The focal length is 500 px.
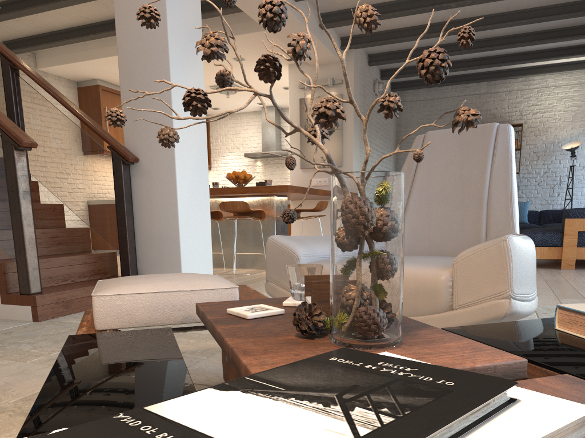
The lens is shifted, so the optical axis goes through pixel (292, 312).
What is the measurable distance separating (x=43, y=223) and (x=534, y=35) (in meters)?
6.82

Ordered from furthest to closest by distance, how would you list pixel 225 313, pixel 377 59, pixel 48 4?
pixel 377 59
pixel 48 4
pixel 225 313

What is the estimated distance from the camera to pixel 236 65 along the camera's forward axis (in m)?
7.35

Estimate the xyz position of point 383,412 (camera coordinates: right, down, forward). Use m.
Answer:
(0.06, 0.07, 0.36)

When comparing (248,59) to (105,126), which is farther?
(105,126)

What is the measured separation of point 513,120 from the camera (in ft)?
30.5

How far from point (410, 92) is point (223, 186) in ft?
14.4

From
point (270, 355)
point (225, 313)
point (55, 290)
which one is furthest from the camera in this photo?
point (55, 290)

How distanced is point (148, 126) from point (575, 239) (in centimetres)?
432

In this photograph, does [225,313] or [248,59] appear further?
[248,59]

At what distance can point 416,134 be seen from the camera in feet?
32.8

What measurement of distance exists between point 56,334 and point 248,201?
343 cm

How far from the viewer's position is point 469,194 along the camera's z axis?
2.20 metres

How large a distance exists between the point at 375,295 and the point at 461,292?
899 mm

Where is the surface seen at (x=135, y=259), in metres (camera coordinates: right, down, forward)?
(-1.21, -0.40, 3.84)

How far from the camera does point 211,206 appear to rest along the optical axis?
590cm

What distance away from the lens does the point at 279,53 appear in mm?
851

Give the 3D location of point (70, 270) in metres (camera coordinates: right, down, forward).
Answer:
(-1.56, -0.29, 3.51)

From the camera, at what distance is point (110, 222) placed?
3.82 m

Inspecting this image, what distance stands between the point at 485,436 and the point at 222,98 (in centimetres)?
1006

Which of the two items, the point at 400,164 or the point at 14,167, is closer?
the point at 14,167

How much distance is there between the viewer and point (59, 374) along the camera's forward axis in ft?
3.04

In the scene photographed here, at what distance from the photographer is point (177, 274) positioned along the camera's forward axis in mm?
1586
